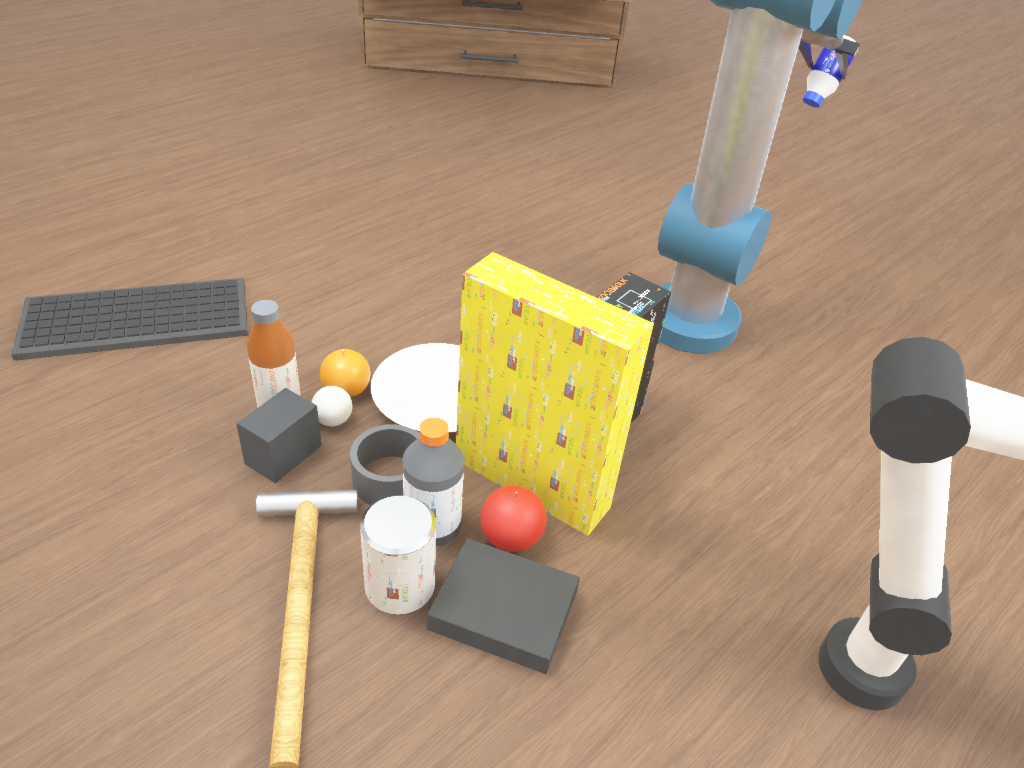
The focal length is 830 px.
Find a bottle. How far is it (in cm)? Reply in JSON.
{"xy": [436, 476], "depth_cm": 86.0}
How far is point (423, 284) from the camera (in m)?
1.31
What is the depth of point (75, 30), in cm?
198.3
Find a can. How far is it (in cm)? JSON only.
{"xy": [398, 554], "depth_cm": 79.3}
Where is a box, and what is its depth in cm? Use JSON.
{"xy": [279, 434], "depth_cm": 94.9}
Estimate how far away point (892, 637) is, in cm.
75.6
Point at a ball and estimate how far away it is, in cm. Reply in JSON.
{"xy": [332, 405], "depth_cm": 102.8}
